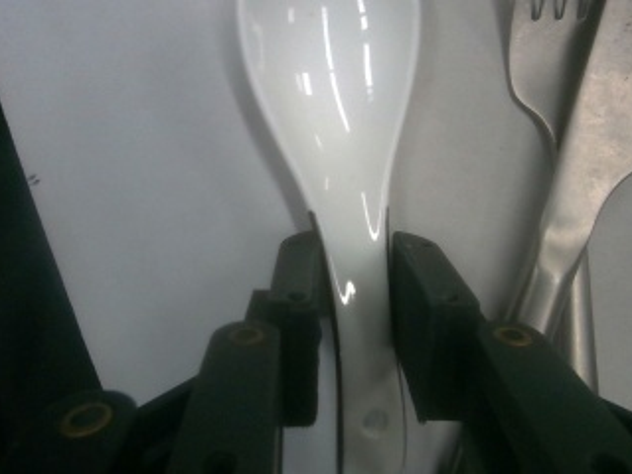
Given pixel (370,32) and pixel (81,309), return the one closer to the camera. Answer in a sentence.
In this photo, of pixel (370,32) and pixel (81,309), the one closer to the camera is pixel (370,32).
which is deeper pixel (478,153) or the white spoon near (334,109)
Answer in a sentence.
Between pixel (478,153) and the white spoon near (334,109), the greater distance from the camera belongs to pixel (478,153).
Report the depth value at pixel (516,137). Tell me briefly.
The distance from the camera to pixel (516,137) is 112 millimetres.
What's the 3D distance pixel (81,309) to the white spoon near (334,109)? Answer in a sentence.
As the crow flies, pixel (81,309) to the white spoon near (334,109) is 84 millimetres.
From where this photo was taken, how far away is pixel (631,30)? Tell me briefly.
The depth of pixel (631,30) is 100 millimetres.
